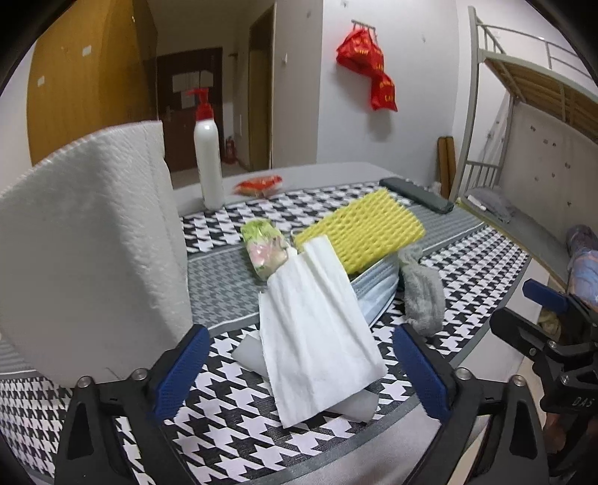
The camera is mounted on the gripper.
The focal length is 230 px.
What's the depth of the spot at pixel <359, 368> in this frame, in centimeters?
Roughly 13 centimeters
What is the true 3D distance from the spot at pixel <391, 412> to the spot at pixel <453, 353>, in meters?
Roughly 0.08 meters
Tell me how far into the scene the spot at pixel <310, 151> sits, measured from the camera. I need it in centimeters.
Roughly 140 centimeters
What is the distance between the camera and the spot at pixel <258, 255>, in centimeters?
Roughly 22 centimeters
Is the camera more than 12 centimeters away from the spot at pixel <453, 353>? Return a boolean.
True
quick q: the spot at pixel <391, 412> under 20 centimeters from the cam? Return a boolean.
True
